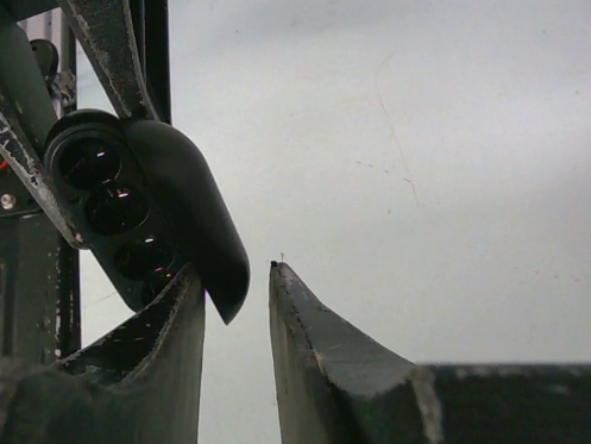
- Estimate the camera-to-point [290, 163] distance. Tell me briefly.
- Approximately 482 mm.
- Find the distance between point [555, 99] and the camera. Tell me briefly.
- Estimated at 501 mm.
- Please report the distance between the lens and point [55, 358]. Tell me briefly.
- Approximately 421 mm.
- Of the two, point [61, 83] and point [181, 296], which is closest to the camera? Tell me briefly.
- Pretty sure it's point [181, 296].
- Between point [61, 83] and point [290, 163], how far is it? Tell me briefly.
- 246 mm
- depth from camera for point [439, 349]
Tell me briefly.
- Somewhere near 425 mm.
